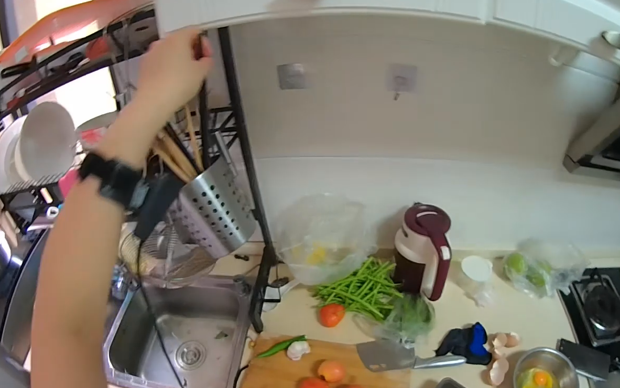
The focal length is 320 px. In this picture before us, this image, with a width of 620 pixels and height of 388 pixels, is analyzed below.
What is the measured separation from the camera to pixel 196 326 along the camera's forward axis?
0.98 metres

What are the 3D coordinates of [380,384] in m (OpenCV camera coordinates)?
(0.151, 0.412, 0.604)

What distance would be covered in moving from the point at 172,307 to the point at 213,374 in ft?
0.97

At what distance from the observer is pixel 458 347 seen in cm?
65.5

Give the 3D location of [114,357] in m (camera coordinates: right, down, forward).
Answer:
(-0.655, 0.499, 0.810)

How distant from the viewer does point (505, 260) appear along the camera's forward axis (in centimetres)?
80.8

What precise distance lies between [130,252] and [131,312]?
201 millimetres

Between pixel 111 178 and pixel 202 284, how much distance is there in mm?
786

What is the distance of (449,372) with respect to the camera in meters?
0.60

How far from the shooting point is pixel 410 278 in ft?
2.55

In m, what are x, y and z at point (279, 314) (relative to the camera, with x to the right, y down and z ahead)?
(-0.084, 0.314, 0.802)

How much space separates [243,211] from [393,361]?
0.49m

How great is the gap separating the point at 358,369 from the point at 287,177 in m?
0.54

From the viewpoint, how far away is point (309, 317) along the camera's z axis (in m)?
0.79

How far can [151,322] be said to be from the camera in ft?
3.14

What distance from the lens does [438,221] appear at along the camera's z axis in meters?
0.72

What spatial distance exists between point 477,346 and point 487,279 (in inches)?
9.17

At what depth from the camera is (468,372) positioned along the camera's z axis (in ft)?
1.97
